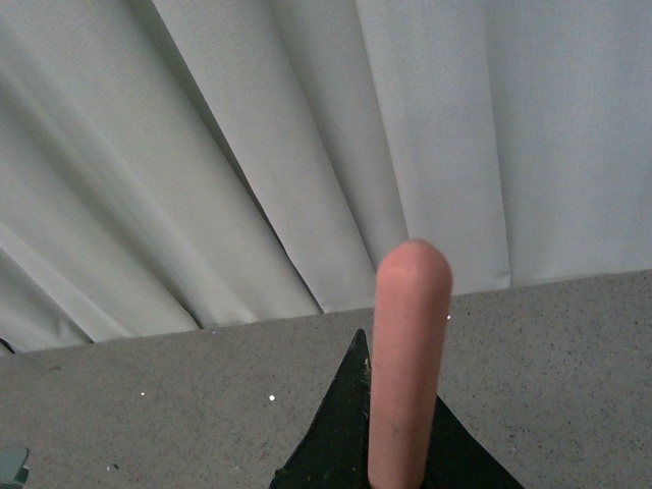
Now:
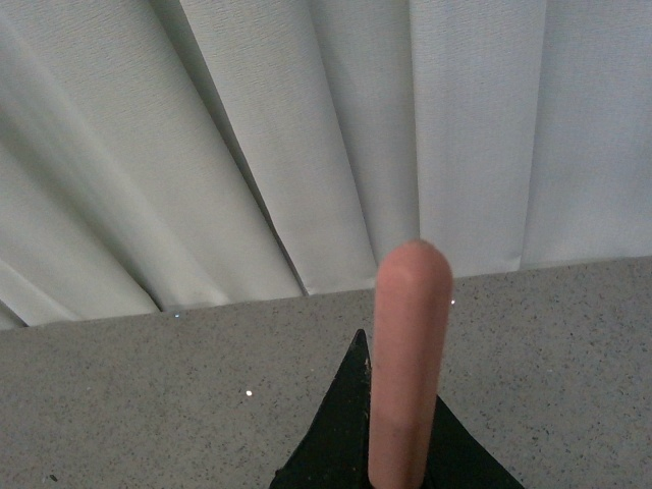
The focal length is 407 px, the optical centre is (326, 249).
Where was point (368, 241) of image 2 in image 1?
[370, 266]
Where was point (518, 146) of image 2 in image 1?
[484, 183]
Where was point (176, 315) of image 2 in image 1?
[213, 332]
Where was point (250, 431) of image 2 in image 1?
[272, 429]
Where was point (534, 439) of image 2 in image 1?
[511, 437]
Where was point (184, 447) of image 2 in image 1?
[218, 442]
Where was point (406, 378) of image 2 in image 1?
on the gripper
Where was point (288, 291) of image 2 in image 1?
[307, 310]
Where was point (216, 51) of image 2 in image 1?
[231, 128]
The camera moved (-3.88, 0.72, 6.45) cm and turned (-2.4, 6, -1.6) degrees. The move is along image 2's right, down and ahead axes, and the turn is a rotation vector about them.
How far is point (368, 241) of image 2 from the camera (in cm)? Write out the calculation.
Match in image 1: (370, 266)
Lens distortion: small
Without the rotation = (370, 266) rotated by (2.4, -6, 1.6) degrees = (327, 250)
Parallax in x = 327 - 368 = -41 px
Pixels from centre = 327 - 326 = 1 px
Depth = (focal length * move right - pixels from centre * move ahead) / parallax = (407 * (-3.88) - 1 * 6.45) / (-41) = (-1579.16 - 6.45) / (-41) = -1585.61 / (-41) = 38.7 cm
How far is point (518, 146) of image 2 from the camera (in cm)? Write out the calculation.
Match in image 1: (484, 183)
Lens distortion: small
Without the rotation = (484, 183) rotated by (2.4, -6, 1.6) degrees = (440, 172)
Parallax in x = 440 - 518 = -78 px
Pixels from centre = 440 - 326 = 114 px
Depth = (focal length * move right - pixels from centre * move ahead) / parallax = (407 * (-3.88) - 114 * 6.45) / (-78) = (-1579.16 - 735.3) / (-78) = -2314.46 / (-78) = 29.7 cm
